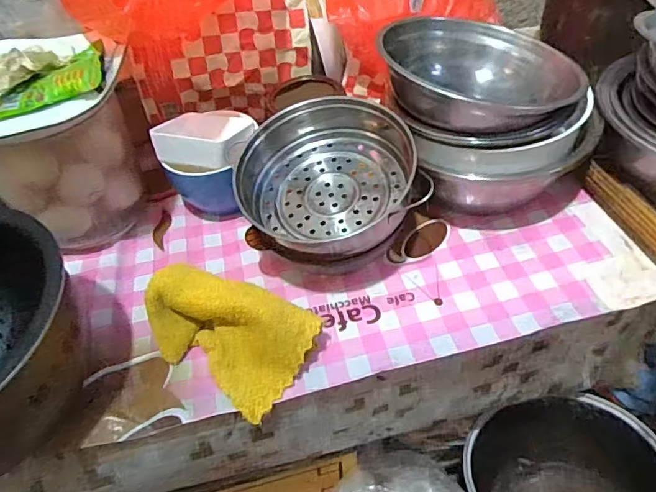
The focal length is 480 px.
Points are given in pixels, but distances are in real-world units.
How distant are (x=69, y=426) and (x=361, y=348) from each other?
269 mm

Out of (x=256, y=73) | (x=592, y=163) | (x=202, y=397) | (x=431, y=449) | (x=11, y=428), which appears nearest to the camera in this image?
(x=11, y=428)

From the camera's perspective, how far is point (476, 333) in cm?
44.3

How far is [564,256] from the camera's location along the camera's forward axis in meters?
0.487

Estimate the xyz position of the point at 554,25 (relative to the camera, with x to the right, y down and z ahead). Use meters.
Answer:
(0.301, -0.293, 0.644)

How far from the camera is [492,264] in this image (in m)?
0.490

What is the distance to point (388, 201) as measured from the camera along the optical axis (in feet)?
1.563

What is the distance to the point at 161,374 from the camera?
455 millimetres

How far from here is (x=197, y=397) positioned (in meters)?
0.422

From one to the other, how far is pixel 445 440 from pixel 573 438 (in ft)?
0.671

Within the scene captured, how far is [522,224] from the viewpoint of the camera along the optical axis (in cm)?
52.1

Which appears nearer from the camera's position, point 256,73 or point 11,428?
point 11,428

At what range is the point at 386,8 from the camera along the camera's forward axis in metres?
0.547

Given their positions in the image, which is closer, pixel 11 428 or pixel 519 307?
pixel 11 428

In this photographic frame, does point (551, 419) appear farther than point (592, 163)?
Yes

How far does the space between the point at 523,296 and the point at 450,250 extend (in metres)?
0.086

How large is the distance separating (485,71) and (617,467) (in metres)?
0.583

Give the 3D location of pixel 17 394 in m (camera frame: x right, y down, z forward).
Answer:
(-0.217, 0.104, 0.339)

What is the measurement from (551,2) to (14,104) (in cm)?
65.5

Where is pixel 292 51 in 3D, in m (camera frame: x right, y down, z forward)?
(-0.043, -0.236, 0.588)

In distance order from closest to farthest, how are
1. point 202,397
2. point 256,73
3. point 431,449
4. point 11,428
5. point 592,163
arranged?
point 11,428
point 202,397
point 592,163
point 256,73
point 431,449

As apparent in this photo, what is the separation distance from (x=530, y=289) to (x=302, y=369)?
0.757ft

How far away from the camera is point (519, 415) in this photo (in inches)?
30.00
